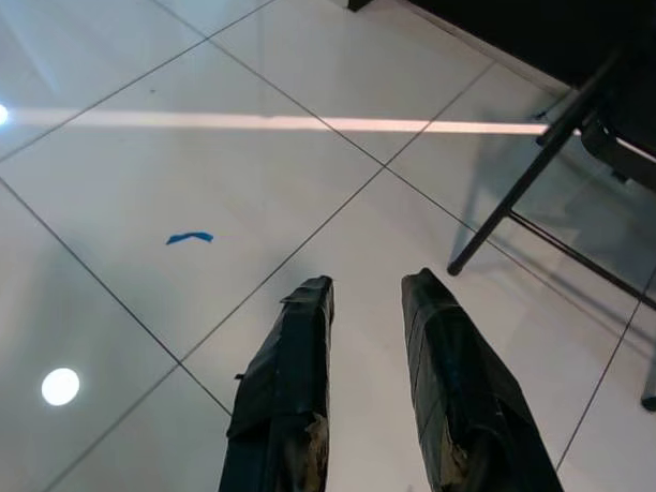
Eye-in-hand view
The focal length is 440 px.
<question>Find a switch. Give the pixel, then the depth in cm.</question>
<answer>This photo doesn't show any switch.</answer>
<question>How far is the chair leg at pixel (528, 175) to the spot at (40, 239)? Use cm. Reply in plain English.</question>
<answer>Roughly 87.5 centimeters.</answer>
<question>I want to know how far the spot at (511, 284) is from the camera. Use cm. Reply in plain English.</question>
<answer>That's 87.6 centimeters.</answer>
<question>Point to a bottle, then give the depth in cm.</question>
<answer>I can't tell, because I don't see any bottle.</answer>
